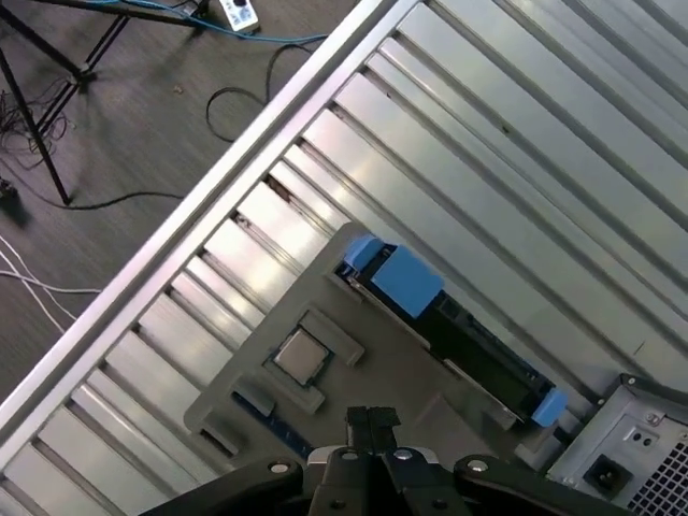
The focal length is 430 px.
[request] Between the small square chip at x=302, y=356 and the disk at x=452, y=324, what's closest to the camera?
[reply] The disk.
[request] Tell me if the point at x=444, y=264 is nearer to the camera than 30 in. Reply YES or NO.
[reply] YES
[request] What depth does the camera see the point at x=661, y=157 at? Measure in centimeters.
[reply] About 34.9 cm.
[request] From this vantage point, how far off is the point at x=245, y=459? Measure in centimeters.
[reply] Around 32.3 cm.
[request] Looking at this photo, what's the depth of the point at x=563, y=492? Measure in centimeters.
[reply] Close to 9.9 cm.
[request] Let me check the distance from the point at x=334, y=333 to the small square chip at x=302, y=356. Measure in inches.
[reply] It comes to 1.2 in.
